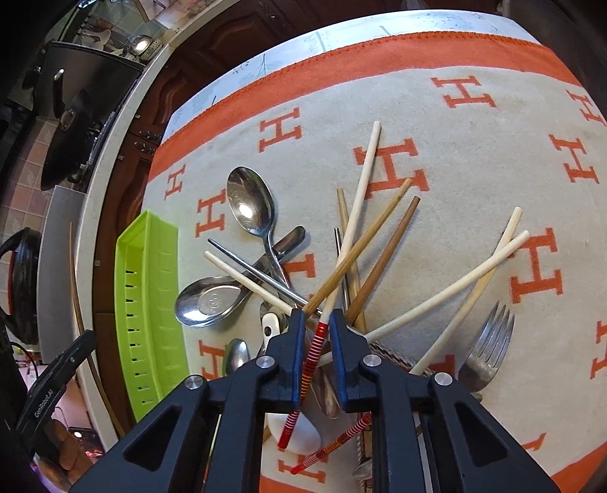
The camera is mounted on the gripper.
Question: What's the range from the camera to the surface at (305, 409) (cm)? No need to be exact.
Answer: It's 14 centimetres away.

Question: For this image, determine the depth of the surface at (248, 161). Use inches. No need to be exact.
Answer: Its depth is about 8 inches.

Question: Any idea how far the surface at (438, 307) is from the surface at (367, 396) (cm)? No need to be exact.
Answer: Estimated: 8 centimetres.

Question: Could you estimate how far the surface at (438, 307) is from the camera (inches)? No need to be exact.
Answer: Close to 5 inches.

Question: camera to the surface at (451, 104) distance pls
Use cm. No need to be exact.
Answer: It's roughly 12 centimetres from the lens.

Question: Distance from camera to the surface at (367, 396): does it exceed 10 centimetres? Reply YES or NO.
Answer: NO.

